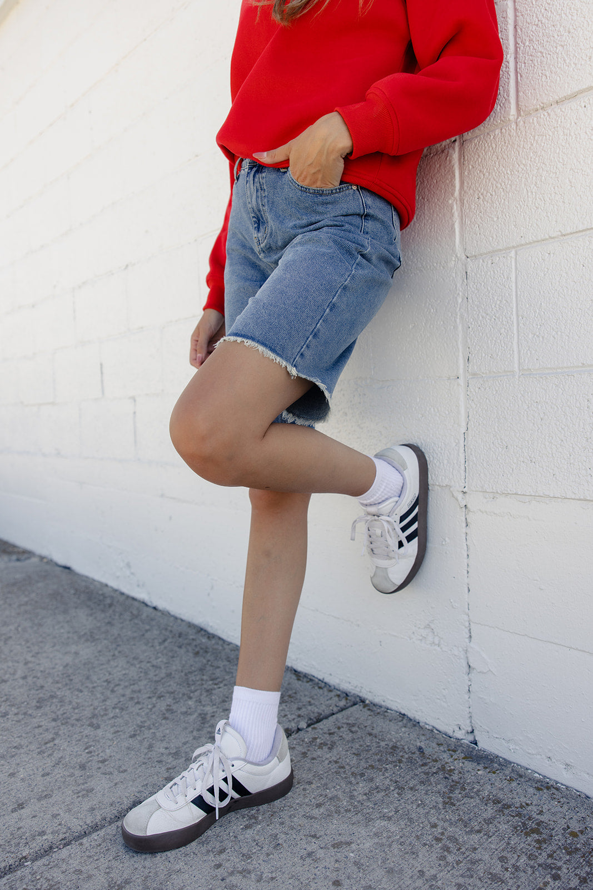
The width across the white crew sock at pixel (255,720) works out to 6.7 centimetres.
The range from the camera to the white crew sock at pixel (255,720) is 113.2 centimetres.
A gripper closing on the ribbed cuff at pixel (370,125) needs an opening of about 7.4 centimetres.
The estimated width of the white sneaker at pixel (209,791) is 8.0 centimetres.
